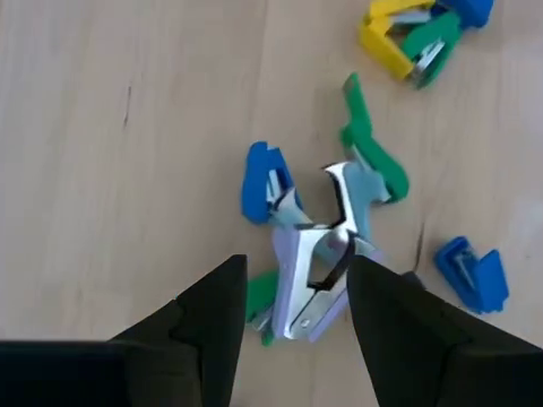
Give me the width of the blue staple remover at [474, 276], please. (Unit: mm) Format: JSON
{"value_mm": 27}
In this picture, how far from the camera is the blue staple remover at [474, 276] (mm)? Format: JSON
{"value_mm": 180}
